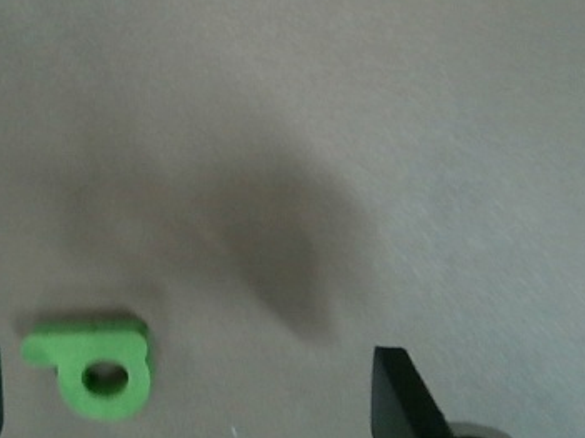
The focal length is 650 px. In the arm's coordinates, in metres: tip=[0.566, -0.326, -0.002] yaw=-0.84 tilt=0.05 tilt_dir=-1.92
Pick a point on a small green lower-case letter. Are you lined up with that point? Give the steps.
Small green lower-case letter: pixel (90, 363)
Going straight down, the gripper lands at: (187, 374)
Gap right in the picture ≈ -0.024 m
Gap up in the picture ≈ 0.006 m
Picture right, in the arm's axes = (cos(yaw), sin(yaw)) = (cos(-0.84), sin(-0.84)) = (0.667, -0.745)
Picture up, in the arm's axes = (-sin(yaw), cos(yaw)) = (0.745, 0.667)
Move = gap right · picture right + gap up · picture up = -0.024 · (0.667, -0.745) + 0.006 · (0.745, 0.667) = (-0.012, 0.022) m
New position = tip + move = (0.566, -0.326) + (-0.012, 0.022) = (0.554, -0.304) m
Distance to move = √((-0.012)² + 0.022²) = 0.025 m
Lined up (within 0.02 m)? 0.025 ≥ 0.02, so no
